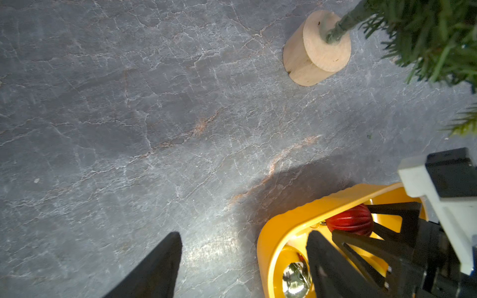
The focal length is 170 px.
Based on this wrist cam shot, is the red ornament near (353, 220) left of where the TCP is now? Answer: no
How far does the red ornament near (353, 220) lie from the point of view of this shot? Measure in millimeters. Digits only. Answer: 192
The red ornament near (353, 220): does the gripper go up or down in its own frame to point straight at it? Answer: down
